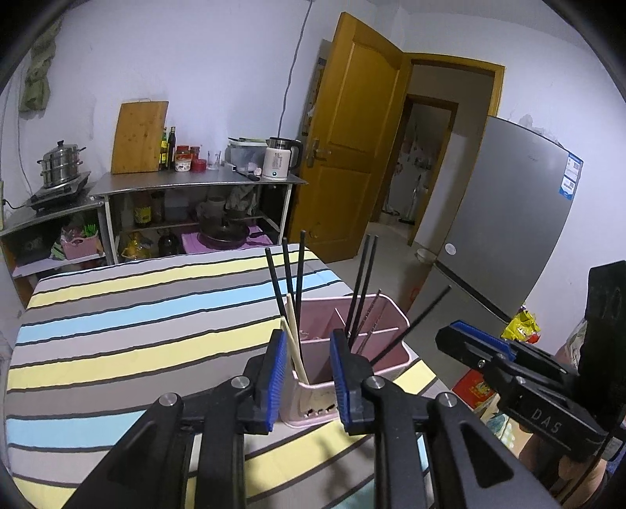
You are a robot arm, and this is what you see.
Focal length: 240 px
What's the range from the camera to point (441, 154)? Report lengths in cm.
approx. 234.0cm
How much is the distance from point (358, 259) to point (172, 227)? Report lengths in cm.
approx. 165.6cm
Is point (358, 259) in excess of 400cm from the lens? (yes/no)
no
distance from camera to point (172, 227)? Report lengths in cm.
approx. 131.9cm
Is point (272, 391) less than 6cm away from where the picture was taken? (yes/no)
no
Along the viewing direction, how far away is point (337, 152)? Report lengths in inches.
approx. 57.9in
